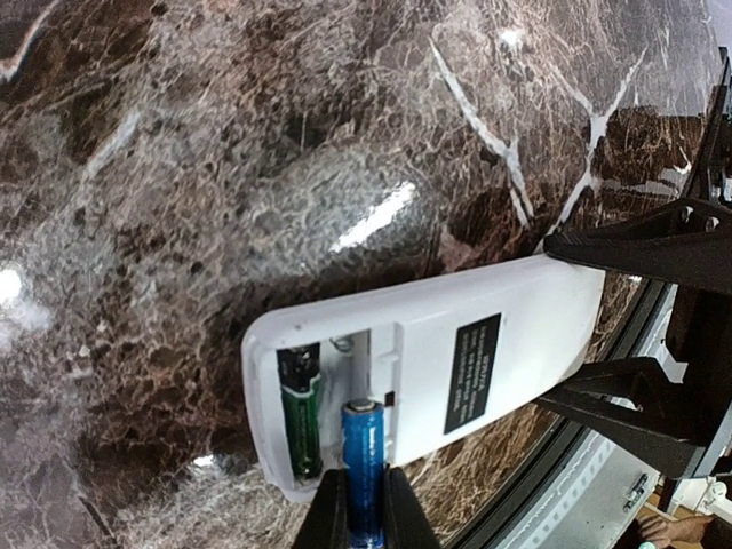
**Question:** From the camera, how far is pixel (662, 462)?
**Answer:** ~10.5 cm

**Question:** Camera-wise, pixel (389, 262) or the blue battery at (364, 458), which is closer?
**Answer:** the blue battery at (364, 458)

**Question:** Which is farther away in this picture, pixel (498, 477) or pixel (79, 263)?
**Answer:** pixel (498, 477)

**Question:** camera to pixel (635, 442) distance pls
**Answer:** ~11.2 cm

**Question:** Which is at a greater distance from the camera, pixel (359, 18) or pixel (534, 391)?
**Answer:** pixel (534, 391)

